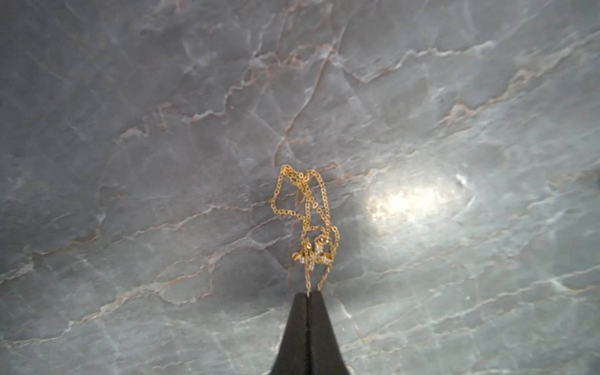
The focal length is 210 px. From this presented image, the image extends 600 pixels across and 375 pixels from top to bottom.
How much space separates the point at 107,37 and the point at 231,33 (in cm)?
4.8

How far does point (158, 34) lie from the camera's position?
7.9 centimetres

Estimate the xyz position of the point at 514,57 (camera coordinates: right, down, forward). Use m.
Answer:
(0.077, -0.044, 0.077)

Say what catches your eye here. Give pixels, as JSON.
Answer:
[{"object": "gold necklace", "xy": [307, 226]}]

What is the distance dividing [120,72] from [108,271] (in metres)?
0.091

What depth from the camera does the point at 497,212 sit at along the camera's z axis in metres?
0.092

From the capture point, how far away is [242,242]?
0.100 m

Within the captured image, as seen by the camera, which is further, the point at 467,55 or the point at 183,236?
the point at 183,236

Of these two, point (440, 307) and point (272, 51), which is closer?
point (272, 51)

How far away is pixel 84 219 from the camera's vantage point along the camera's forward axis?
3.95 inches

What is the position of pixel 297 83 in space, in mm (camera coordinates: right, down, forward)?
(-2, -37, 82)

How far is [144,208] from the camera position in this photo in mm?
98

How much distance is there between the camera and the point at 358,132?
0.086 m

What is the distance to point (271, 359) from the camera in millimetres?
118

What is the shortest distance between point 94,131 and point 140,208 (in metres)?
0.035

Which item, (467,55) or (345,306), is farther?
(345,306)

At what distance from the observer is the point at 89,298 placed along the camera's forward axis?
4.41 inches

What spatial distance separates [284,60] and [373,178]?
0.057 meters
